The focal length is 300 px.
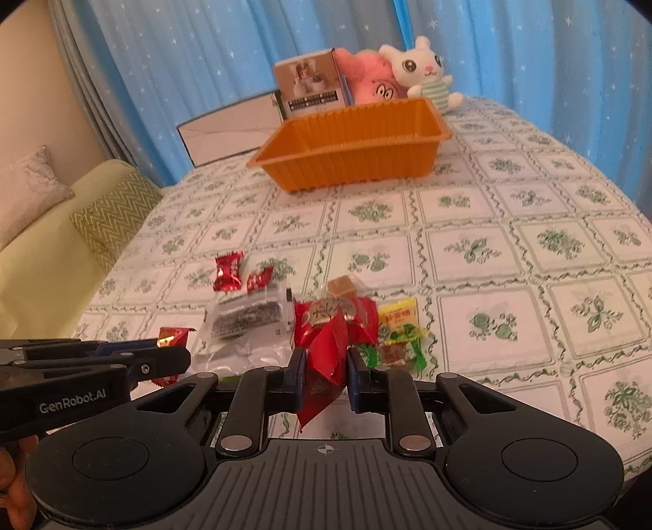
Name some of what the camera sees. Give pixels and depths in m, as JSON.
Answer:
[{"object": "zigzag cushion", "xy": [109, 216], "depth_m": 1.028}, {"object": "plain red snack packet", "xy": [326, 358], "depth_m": 0.128}]

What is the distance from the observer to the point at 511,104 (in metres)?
0.659

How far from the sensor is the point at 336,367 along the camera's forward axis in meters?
0.123

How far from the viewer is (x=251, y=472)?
0.156 feet

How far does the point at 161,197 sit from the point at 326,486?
1.475 meters

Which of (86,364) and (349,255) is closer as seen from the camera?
(86,364)

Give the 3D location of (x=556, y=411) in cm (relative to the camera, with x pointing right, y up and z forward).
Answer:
(15.0, -8.4, 14.2)

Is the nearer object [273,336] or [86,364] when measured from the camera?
[86,364]

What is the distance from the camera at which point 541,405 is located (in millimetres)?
149

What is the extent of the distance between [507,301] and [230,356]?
22.6cm

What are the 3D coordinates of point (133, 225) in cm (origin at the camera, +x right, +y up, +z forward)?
(-81.2, 23.9, 109.5)

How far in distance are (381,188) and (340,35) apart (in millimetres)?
665

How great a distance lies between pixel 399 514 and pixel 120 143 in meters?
1.755

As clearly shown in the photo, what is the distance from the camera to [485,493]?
3.8 centimetres

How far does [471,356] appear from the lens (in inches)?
7.63

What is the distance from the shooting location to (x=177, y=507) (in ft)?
0.117

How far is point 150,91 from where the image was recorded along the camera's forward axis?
3.279 ft

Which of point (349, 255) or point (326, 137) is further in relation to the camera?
point (326, 137)
